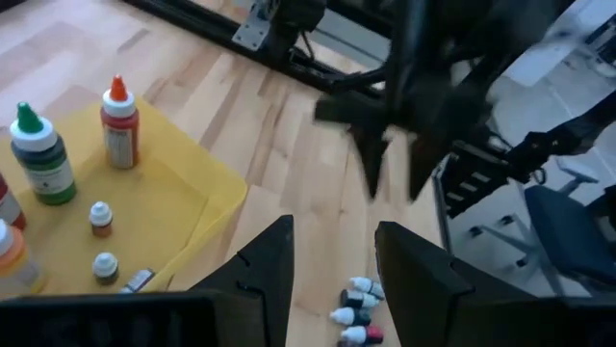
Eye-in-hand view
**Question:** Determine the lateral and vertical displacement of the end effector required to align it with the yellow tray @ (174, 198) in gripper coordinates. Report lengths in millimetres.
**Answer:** 173 mm left, 95 mm down

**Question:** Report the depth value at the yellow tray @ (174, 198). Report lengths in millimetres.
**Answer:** 369 mm

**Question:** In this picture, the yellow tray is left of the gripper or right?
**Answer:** Left

